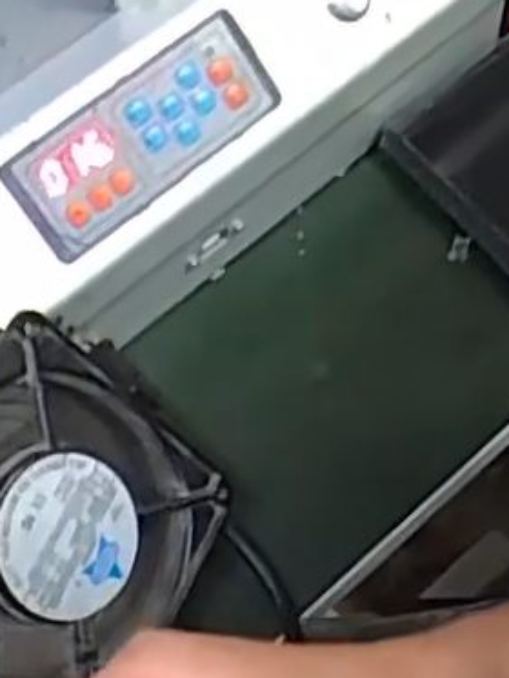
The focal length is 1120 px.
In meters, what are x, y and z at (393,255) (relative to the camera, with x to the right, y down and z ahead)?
(0.066, -0.038, 0.542)

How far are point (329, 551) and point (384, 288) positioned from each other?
0.449ft

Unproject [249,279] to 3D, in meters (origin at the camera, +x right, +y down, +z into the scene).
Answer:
(-0.002, -0.027, 0.544)

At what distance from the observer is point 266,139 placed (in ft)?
1.573

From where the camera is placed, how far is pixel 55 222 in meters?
0.443

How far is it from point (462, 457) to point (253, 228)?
148 millimetres

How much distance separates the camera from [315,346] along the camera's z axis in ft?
1.729

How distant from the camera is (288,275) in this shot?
54.5cm

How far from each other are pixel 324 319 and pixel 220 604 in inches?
5.80

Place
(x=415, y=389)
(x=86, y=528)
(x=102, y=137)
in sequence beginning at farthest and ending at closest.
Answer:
(x=415, y=389) → (x=102, y=137) → (x=86, y=528)

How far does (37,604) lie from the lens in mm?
389

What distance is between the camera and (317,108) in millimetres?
492

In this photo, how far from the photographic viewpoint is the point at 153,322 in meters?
0.530

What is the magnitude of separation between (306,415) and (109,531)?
12.7 cm

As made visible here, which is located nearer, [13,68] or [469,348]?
[13,68]

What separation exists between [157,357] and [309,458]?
3.44 inches

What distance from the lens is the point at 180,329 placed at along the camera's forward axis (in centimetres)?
53.1

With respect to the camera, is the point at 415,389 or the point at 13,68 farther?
the point at 415,389

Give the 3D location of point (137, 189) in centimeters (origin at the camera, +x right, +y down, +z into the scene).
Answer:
(-4.5, -5.7, 45.5)

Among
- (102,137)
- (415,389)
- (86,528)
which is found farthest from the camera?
(415,389)

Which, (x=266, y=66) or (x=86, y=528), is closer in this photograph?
(x=86, y=528)

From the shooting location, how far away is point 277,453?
1.619 ft

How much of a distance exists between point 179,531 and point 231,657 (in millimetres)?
112
